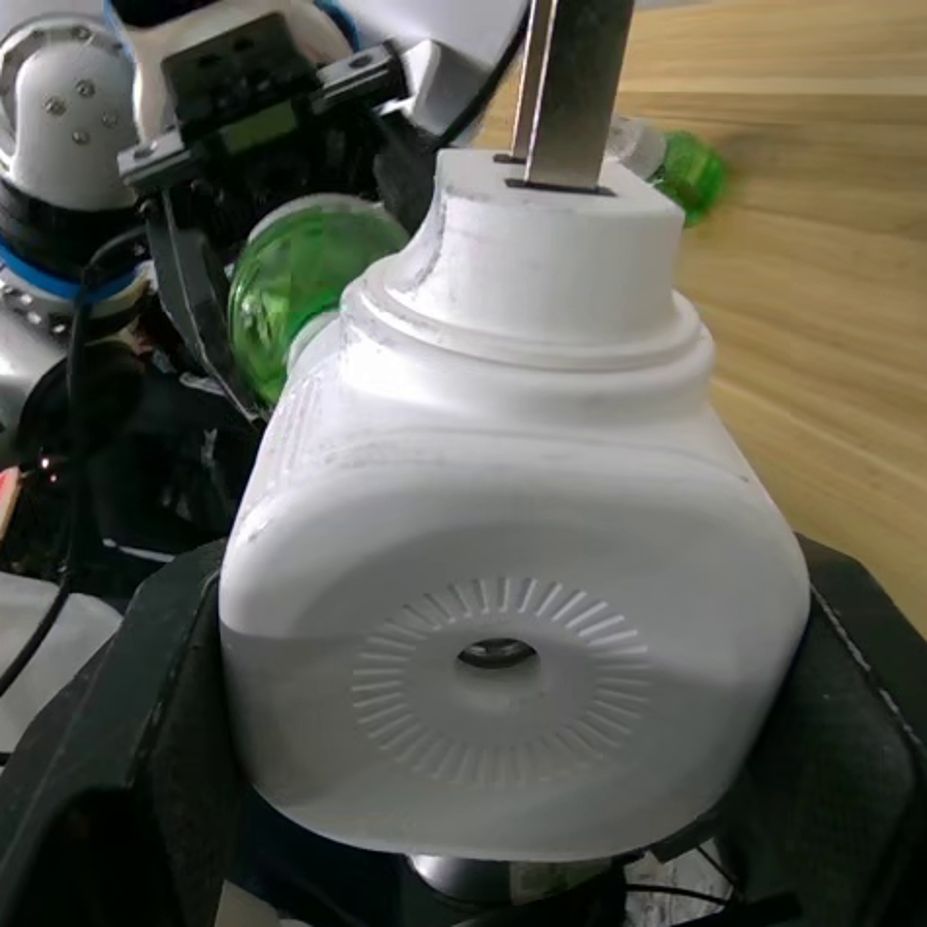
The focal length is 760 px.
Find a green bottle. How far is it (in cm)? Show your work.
Position in the image: (313, 244)
Edge pixels: (234, 352), (359, 200)
Size in pixels = sqrt((359 - 234)^2 + (352 - 200)^2) = 197 px
Real size ≈ 4.4 cm
Distance from the camera = focal length * real size / size in pixels = 760 * 4.4 / 197 = 17.0 cm
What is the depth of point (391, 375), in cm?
6.8
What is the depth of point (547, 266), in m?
0.062
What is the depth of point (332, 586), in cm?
6.6
